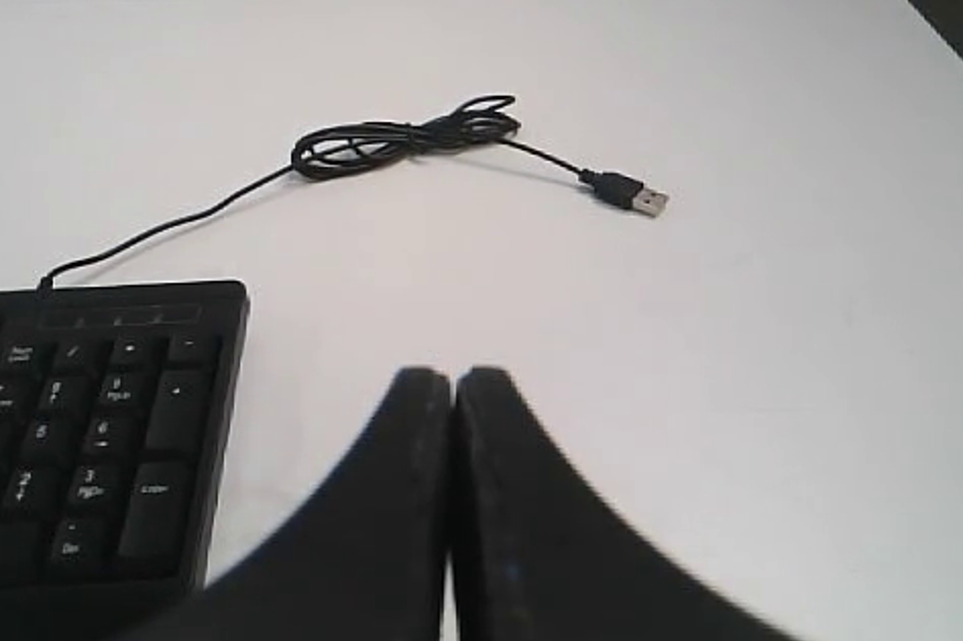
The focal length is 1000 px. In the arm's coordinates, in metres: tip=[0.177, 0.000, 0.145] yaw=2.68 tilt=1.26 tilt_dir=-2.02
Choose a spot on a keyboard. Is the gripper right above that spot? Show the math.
Keyboard: at (7, 454)
Where the gripper would land: below the picture
Error right in the picture ≈ -0.139 m
Error up in the picture ≈ 0.126 m
Picture right, in the arm's axes = (cos(yaw), sin(yaw)) = (cos(2.68), sin(2.68)) = (-0.895, 0.445)
Picture up, in the arm's axes = (-sin(yaw), cos(yaw)) = (-0.445, -0.895)
Move = error right · picture right + error up · picture up = -0.139 · (-0.895, 0.445) + 0.126 · (-0.445, -0.895) = (0.068, -0.175) m
Target = tip + move = (0.177, 0.000) + (0.068, -0.175) = (0.245, -0.175) m
Distance to move = √(0.068² + (-0.175)²) = 0.188 m
Lined up (within 0.02 m)? 0.188 ≥ 0.02, so no
